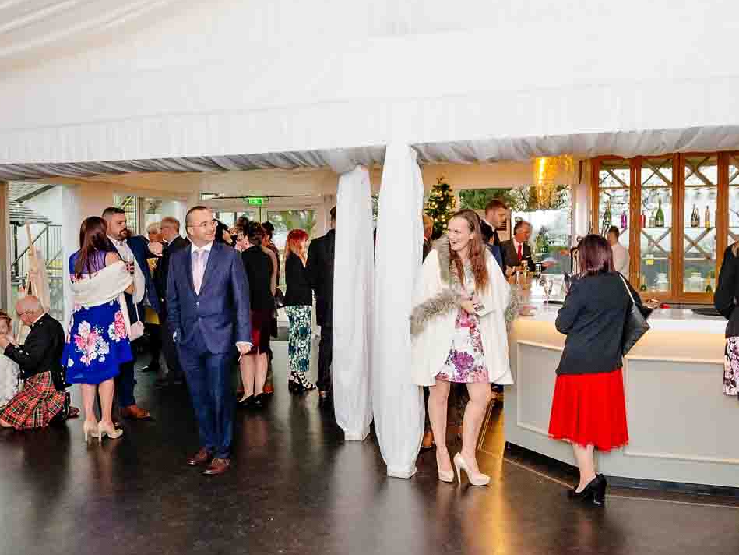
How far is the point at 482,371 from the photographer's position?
476cm

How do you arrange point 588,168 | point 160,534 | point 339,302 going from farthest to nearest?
point 588,168, point 339,302, point 160,534

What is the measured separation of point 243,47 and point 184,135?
2.53 feet

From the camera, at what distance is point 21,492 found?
4636mm

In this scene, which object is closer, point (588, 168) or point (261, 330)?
point (261, 330)

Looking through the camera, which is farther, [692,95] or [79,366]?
[79,366]

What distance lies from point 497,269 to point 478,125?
93 cm

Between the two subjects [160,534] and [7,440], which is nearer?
[160,534]

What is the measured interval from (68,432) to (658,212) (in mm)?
8571

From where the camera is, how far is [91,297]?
5.76 meters

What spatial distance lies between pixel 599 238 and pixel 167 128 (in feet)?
10.3

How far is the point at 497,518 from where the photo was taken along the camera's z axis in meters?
4.30

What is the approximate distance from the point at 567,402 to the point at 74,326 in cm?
383

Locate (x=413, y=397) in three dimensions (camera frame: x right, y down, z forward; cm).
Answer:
(28, 81, 496)

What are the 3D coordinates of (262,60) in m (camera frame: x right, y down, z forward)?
(-0.76, -1.53, 5.13)

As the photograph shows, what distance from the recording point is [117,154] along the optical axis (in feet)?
18.1

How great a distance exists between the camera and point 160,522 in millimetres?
4192

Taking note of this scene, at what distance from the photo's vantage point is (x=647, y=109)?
14.3 feet

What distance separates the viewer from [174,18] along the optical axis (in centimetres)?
531

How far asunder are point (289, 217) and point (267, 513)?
35.3 ft

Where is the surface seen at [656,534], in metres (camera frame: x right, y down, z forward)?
(1.57, 1.41, 4.12)

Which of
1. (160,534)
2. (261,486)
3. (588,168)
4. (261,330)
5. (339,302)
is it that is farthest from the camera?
(588,168)

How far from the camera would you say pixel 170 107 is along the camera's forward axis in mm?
5354
